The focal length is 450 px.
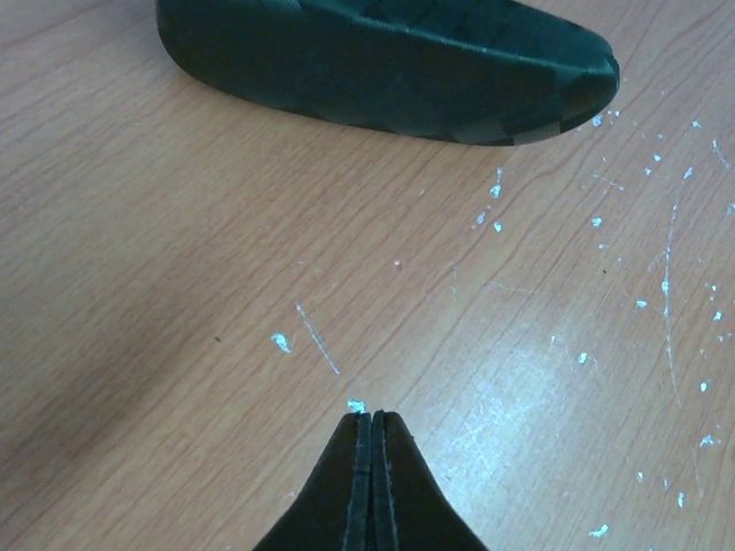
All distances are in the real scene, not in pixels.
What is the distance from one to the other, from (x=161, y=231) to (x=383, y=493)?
4.70 inches

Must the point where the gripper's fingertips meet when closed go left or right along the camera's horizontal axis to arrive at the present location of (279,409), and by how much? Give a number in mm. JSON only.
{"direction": "left", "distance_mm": 30}

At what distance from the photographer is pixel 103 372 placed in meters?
0.137

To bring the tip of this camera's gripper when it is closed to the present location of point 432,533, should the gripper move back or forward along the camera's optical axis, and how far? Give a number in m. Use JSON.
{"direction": "back", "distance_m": 0.041}

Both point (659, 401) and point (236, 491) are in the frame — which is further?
point (659, 401)

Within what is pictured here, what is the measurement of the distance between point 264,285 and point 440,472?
96mm

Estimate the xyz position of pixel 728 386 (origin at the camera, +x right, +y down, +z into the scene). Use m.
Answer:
(0.191, 0.057, 0.232)

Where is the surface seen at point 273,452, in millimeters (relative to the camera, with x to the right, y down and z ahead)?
(-30, 59, 150)

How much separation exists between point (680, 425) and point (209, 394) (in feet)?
0.717

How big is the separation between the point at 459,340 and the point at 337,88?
0.106 meters

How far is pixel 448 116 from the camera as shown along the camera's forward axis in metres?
0.166

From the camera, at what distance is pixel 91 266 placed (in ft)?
0.461

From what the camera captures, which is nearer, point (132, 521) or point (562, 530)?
point (132, 521)

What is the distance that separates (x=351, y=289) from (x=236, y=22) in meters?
0.095

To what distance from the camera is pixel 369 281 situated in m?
0.173

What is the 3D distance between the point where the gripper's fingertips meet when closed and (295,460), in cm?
6.8

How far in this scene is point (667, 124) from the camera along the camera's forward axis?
252 mm

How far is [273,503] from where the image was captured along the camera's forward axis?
5.79 inches

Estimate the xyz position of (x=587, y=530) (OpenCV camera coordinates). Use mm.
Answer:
(94, 107, 187)

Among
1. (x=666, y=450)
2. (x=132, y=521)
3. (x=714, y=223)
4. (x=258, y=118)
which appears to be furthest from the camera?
(x=714, y=223)

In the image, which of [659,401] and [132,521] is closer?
[132,521]

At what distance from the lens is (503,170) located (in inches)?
8.06

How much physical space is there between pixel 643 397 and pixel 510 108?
15.1 cm

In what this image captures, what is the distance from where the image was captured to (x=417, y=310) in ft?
0.583

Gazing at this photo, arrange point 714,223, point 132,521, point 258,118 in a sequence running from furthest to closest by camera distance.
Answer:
point 714,223
point 258,118
point 132,521

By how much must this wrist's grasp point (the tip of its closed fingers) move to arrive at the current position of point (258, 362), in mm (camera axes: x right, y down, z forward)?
(-37, -6, 58)

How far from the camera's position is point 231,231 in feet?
0.518
